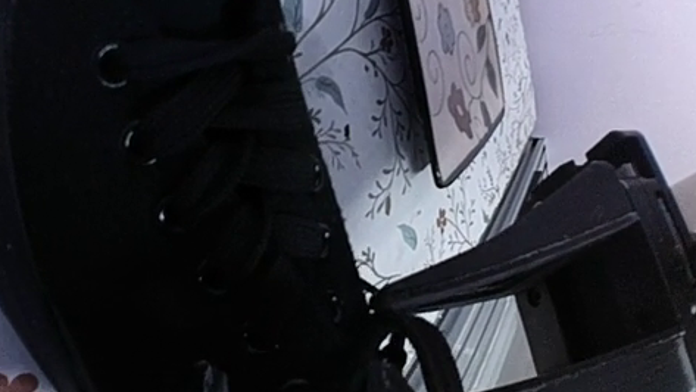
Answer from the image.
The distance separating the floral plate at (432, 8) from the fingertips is 27.7 cm.
